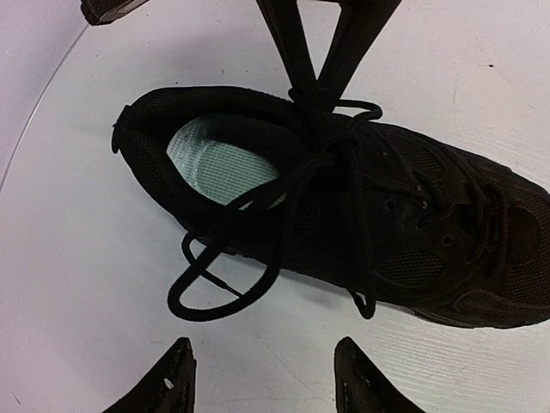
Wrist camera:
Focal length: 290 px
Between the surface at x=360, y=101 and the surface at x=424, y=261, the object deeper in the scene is the surface at x=360, y=101.
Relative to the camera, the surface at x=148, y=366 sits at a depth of 20 centimeters.
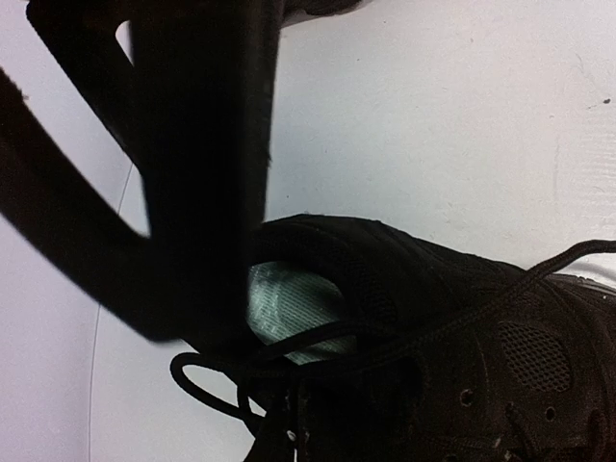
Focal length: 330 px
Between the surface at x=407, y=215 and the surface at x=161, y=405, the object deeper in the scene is the surface at x=161, y=405.
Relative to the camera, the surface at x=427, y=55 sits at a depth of 19 centimeters.
